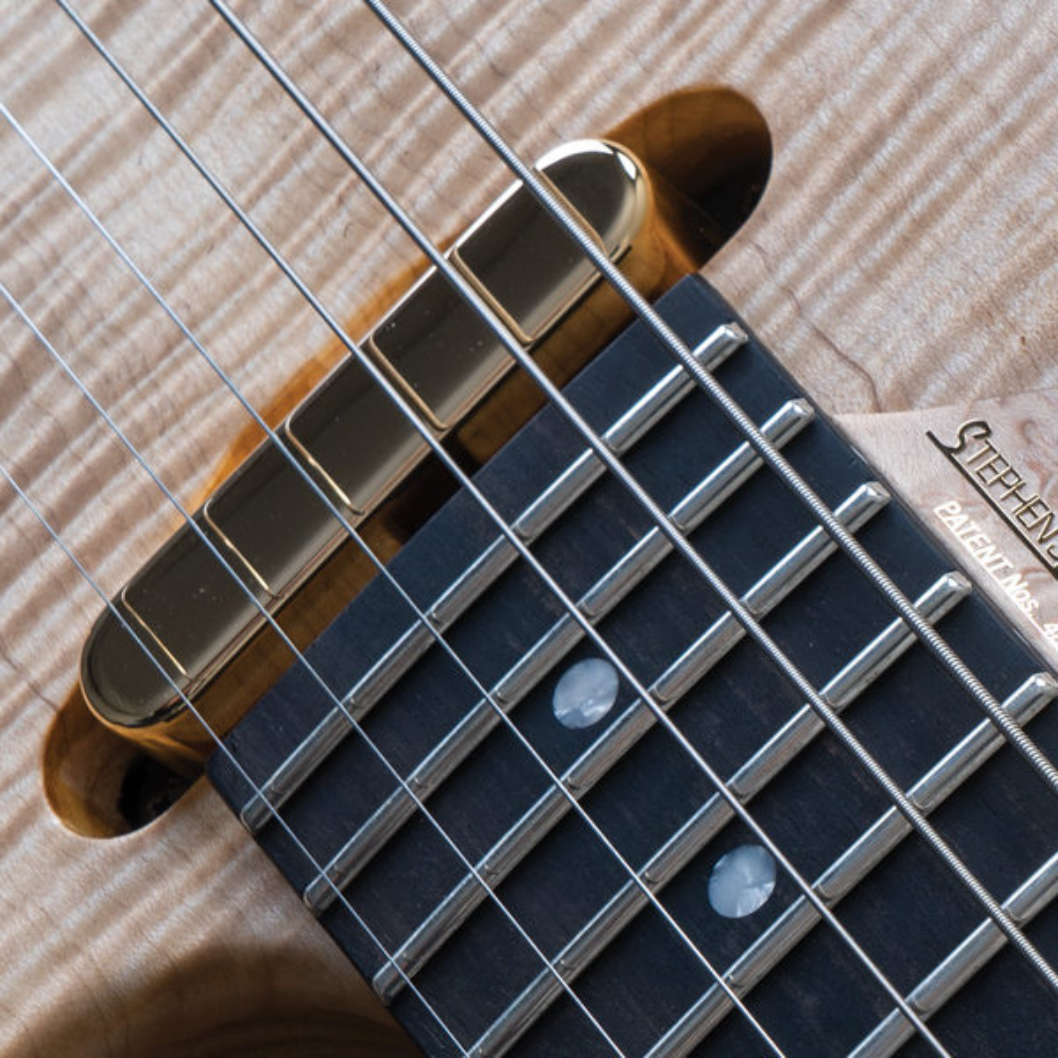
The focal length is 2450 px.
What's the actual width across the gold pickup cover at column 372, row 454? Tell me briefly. Looks like 1.4 cm.
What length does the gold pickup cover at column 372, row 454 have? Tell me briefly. 6.4 cm, roughly.
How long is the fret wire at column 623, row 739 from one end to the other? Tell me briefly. Around 5.5 cm long.
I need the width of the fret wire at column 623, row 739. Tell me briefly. About 0.2 cm, judging by the image.
